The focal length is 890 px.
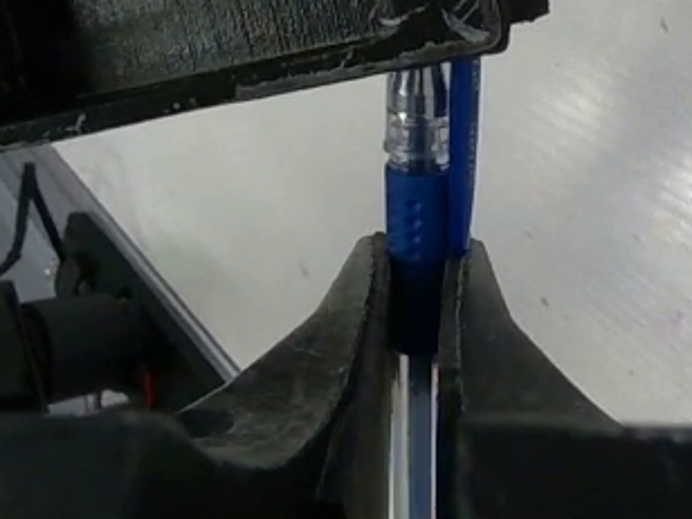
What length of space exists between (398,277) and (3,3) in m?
0.07

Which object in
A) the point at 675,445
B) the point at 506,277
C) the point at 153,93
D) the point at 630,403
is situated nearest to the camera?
the point at 675,445

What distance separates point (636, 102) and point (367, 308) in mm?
227

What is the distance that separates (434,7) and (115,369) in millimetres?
483

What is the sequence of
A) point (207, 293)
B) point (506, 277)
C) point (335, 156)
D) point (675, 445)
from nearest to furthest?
point (675, 445)
point (506, 277)
point (335, 156)
point (207, 293)

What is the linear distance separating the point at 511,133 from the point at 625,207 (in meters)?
0.06

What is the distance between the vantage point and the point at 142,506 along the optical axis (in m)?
0.04

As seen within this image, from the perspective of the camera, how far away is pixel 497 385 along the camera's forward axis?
8.4cm

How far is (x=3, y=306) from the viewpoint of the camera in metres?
0.51

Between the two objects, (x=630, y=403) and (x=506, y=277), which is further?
(x=506, y=277)

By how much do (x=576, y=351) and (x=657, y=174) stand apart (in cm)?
7.8

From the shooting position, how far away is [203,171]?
520 millimetres

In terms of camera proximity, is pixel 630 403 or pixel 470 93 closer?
pixel 470 93

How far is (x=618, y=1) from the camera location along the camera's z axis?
0.30m

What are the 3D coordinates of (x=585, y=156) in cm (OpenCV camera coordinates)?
(8.9, -3.8, 32.1)

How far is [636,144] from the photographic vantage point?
304mm

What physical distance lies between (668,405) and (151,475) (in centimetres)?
30.1

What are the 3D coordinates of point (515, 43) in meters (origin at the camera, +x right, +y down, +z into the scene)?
(0.067, -0.085, 0.339)

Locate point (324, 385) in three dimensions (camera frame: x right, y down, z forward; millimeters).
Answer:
(-2, 12, 86)

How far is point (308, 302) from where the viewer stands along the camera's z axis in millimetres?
461

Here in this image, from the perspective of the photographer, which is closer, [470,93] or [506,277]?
[470,93]

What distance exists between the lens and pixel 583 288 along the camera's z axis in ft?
1.09

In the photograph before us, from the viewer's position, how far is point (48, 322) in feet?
1.76
